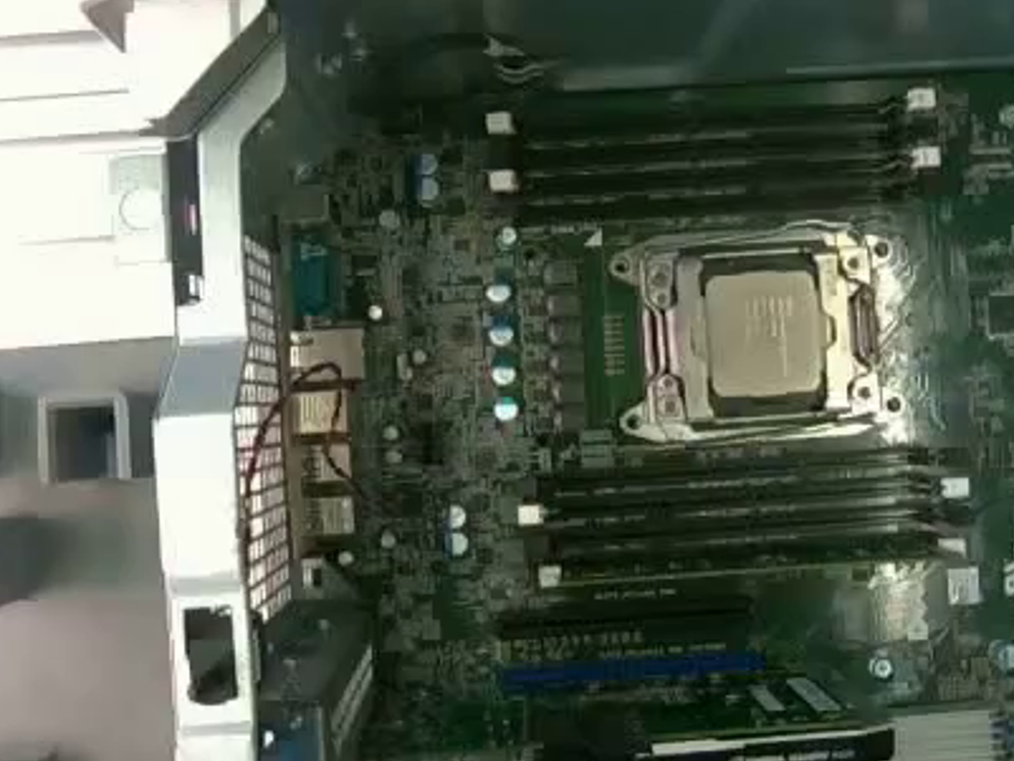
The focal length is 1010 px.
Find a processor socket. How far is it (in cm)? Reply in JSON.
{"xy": [757, 319], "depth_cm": 35.2}
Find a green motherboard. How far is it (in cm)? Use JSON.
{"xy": [729, 456], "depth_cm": 35.6}
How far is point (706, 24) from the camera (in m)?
0.302
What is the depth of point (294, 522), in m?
0.319
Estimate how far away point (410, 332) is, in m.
0.356
